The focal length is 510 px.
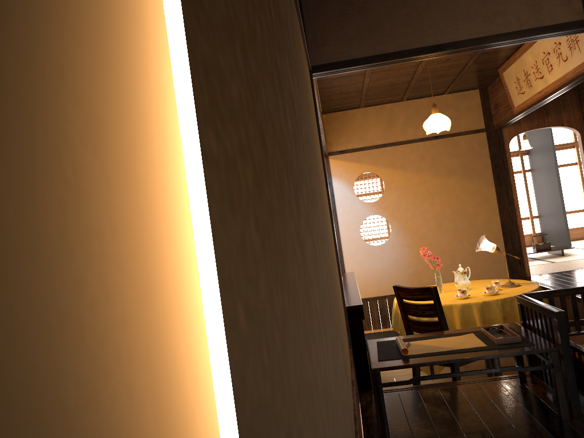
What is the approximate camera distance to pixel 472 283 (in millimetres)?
5179

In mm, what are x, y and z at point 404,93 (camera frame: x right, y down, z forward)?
(1458, -1439, 6546)

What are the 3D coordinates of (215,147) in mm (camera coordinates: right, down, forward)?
(-41, -30, 270)

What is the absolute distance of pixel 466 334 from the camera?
281 centimetres

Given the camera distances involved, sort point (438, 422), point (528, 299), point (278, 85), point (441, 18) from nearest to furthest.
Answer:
point (278, 85)
point (438, 422)
point (528, 299)
point (441, 18)

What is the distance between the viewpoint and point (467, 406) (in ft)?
8.80

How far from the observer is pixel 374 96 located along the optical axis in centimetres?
647

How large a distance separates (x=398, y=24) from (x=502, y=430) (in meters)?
2.31

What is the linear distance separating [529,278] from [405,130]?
2.53 meters

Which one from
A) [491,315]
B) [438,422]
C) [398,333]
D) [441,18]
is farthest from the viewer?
[398,333]

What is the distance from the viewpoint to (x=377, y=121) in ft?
22.9

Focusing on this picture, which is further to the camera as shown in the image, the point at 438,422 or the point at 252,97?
the point at 438,422

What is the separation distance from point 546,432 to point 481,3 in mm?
2381

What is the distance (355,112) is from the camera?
276 inches

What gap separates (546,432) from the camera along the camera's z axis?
7.42ft

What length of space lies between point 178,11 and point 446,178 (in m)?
4.62

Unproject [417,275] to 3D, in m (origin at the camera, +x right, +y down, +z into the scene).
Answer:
(1.70, 0.96, 6.84)

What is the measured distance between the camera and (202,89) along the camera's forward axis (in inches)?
10.2

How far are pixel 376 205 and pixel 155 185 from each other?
6693 millimetres

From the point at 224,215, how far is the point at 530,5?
11.0 feet

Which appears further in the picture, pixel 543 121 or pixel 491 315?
pixel 543 121

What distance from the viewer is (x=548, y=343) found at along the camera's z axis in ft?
8.07

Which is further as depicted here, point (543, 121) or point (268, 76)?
point (543, 121)
